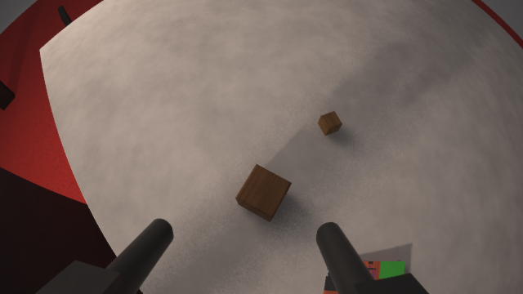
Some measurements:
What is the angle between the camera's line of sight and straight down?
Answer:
24°
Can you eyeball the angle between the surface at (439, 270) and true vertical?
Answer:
90°
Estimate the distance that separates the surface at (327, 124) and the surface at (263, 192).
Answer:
10.3 cm
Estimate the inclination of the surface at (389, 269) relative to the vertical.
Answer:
82°
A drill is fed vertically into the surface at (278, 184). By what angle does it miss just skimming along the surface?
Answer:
90°
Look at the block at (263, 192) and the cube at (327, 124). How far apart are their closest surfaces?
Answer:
7.6 cm
